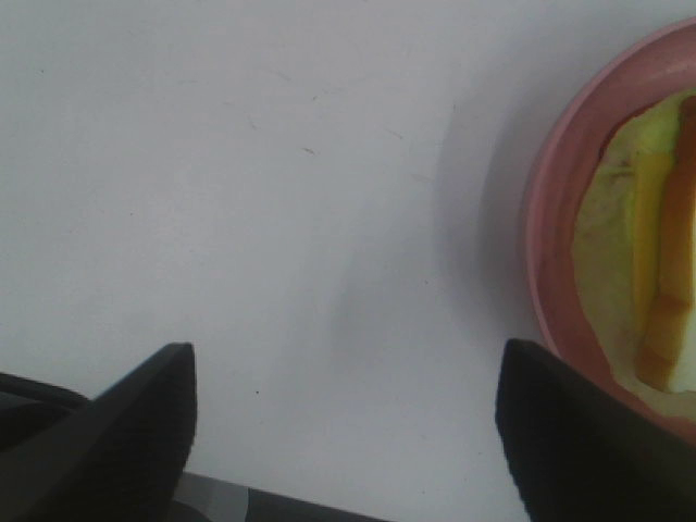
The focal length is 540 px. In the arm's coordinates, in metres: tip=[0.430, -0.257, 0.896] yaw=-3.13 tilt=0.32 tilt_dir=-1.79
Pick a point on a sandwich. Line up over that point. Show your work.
Sandwich: at (636, 271)
Going straight down, the gripper lands at: (318, 288)
Gap right in the image ≈ 0.136 m
Gap up in the image ≈ 0.012 m
Image right, in the arm's axes = (cos(yaw), sin(yaw)) = (cos(-3.13), sin(-3.13)) = (-1.000, -0.012)
Image up, in the arm's axes = (-sin(yaw), cos(yaw)) = (0.012, -1.000)
Move = gap right · image right + gap up · image up = 0.136 · (-1.000, -0.012) + 0.012 · (0.012, -1.000) = (-0.136, -0.014) m
Goal = tip + move = (0.430, -0.257) + (-0.136, -0.014) = (0.294, -0.271) m
Length of the move = √((-0.136)² + (-0.014)²) = 0.137 m
Lined up to begin with (within 0.02 m)? 0.137 ≥ 0.02, so no
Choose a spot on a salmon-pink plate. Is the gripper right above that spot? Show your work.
Salmon-pink plate: at (555, 216)
Going straight down, the gripper lands at: (318, 288)
Gap right in the image ≈ 0.113 m
Gap up in the image ≈ 0.036 m
Image right, in the arm's axes = (cos(yaw), sin(yaw)) = (cos(-3.13), sin(-3.13)) = (-1.000, -0.012)
Image up, in the arm's axes = (-sin(yaw), cos(yaw)) = (0.012, -1.000)
Move = gap right · image right + gap up · image up = 0.113 · (-1.000, -0.012) + 0.036 · (0.012, -1.000) = (-0.113, -0.037) m
Goal = tip + move = (0.430, -0.257) + (-0.113, -0.037) = (0.317, -0.294) m
Length of the move = √((-0.113)² + (-0.037)²) = 0.119 m
Lined up (within 0.02 m)? 0.119 ≥ 0.02, so no
